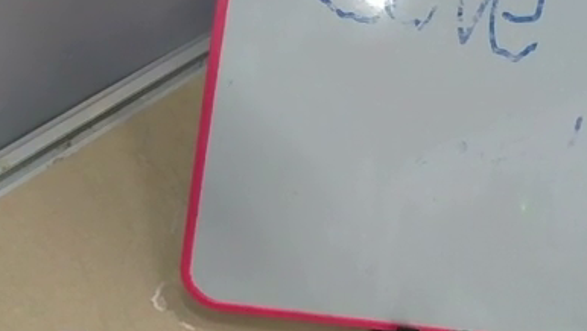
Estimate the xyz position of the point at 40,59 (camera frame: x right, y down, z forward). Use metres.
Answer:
(-0.161, -0.066, 0.426)

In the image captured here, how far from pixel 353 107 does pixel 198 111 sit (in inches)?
5.71

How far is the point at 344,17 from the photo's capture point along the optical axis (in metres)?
0.329

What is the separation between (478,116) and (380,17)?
73mm

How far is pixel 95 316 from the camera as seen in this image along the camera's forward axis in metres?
0.368

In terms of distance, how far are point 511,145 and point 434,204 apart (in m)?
0.052

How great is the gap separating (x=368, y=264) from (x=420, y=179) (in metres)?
0.056

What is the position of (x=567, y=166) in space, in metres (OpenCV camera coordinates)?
(0.151, 0.001, 0.359)

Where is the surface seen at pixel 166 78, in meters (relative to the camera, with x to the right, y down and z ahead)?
(-0.093, -0.063, 0.488)

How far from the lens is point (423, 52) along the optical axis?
33.7 centimetres

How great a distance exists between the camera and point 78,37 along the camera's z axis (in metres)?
0.437

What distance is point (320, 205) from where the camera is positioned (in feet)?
1.165

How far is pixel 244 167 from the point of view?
34.7 cm

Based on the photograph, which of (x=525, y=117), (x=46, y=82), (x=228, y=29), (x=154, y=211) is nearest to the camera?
(x=228, y=29)

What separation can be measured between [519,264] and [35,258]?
281 millimetres

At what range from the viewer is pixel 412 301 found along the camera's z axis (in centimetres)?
37.4

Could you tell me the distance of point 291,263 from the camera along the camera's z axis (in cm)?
36.3

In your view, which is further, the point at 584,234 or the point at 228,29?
the point at 584,234

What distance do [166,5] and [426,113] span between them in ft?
0.752

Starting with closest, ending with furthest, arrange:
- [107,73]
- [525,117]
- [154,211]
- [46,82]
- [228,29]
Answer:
[228,29], [525,117], [154,211], [46,82], [107,73]

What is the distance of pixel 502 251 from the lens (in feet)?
1.212

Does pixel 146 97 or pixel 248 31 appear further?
pixel 146 97

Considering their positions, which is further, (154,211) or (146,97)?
(146,97)
